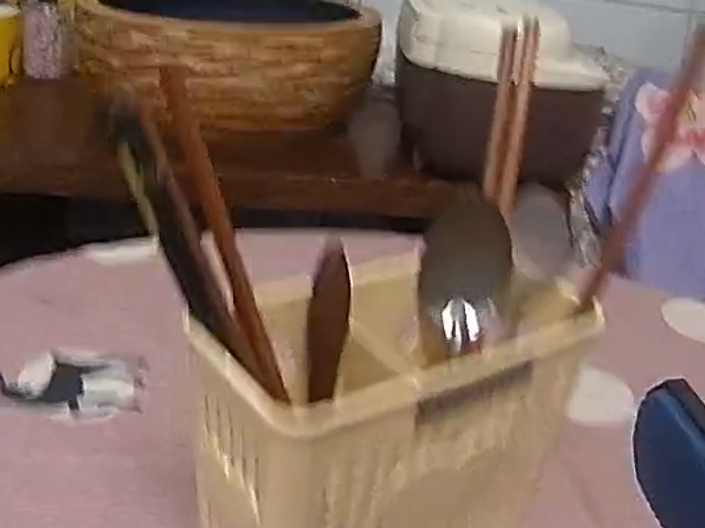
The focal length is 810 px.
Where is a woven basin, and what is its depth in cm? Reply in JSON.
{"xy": [266, 59], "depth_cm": 85.0}
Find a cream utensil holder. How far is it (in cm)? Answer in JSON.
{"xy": [355, 523], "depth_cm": 24.4}
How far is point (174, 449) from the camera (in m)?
0.418
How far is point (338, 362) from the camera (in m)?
0.286
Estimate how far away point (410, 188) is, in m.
0.861
